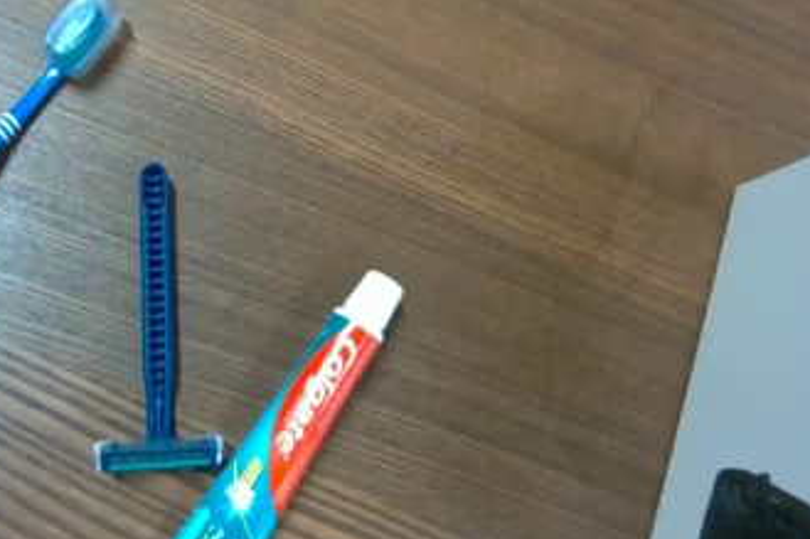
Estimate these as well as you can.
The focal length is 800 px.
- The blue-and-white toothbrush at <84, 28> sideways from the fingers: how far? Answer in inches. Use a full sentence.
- The off-center distance of the blue-and-white toothbrush at <84, 28> from the gripper centerline is 3.6 in to the left.
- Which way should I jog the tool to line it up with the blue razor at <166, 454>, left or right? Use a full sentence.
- From the hand's current position, the blue razor at <166, 454> is to the left.
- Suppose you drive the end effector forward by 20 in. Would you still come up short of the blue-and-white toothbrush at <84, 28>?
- No
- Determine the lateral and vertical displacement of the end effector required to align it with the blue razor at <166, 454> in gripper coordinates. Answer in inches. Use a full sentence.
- It's 2.1 in to the left and 4.8 in down in the gripper's frame.
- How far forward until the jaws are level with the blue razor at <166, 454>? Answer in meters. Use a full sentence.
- The remaining forward travel before the fingers are even with the blue razor at <166, 454> is 0.144 m.
